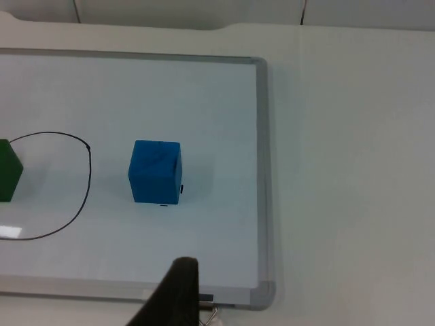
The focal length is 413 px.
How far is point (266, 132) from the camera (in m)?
0.537
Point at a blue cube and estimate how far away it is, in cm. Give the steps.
Position in the image: (157, 172)
Opposite edges: (155, 141), (155, 203)
Apparent size = 203 - 141 = 62 px
Real size ≈ 6.8 cm
Distance = focal length × real size / apparent size = 413 × 6.8 / 62 = 45.3 cm
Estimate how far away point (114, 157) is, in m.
0.507
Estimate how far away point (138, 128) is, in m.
0.540
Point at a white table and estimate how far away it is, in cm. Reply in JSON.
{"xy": [353, 170], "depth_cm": 50.0}
